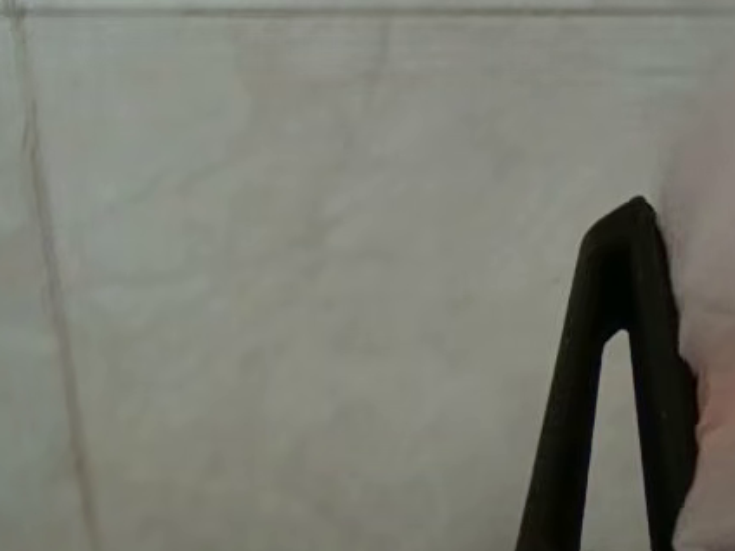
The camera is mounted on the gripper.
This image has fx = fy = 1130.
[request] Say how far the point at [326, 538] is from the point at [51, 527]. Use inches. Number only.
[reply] 4.3
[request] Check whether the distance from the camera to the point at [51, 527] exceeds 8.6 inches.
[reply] yes
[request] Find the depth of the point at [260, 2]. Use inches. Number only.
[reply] 14.8
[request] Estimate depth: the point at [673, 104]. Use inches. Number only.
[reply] 16.5
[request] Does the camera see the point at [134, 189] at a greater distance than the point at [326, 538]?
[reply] no
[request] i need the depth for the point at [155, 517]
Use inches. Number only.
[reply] 18.5
